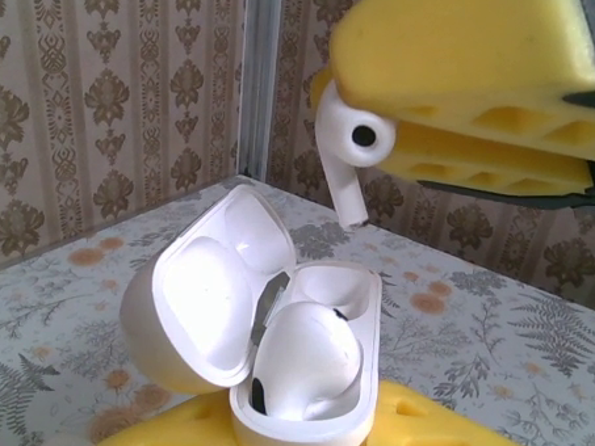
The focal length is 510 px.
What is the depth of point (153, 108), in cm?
72.6
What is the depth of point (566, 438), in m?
0.441
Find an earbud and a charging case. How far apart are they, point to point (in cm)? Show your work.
Earbud: at (308, 358), depth ≈ 7.0 cm
Charging case: at (188, 311), depth ≈ 7.1 cm
Gap across the image ≈ 1.8 cm
Depth gap = 7.1 − 7.0 = 0.1 cm
Total distance = √(gap across the image² + depth gap²) = √(1.8² + 0.1²) = 1.8 cm
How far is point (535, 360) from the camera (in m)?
0.530
